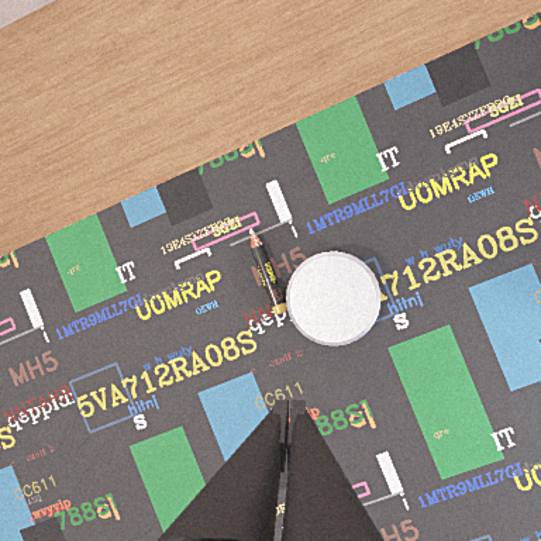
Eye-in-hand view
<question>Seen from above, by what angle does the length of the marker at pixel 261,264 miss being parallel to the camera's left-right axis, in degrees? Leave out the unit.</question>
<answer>69</answer>
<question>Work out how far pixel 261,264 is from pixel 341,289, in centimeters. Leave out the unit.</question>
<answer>8</answer>
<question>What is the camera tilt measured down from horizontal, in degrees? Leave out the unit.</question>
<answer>78</answer>
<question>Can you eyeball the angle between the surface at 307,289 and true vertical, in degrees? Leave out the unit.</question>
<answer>90</answer>
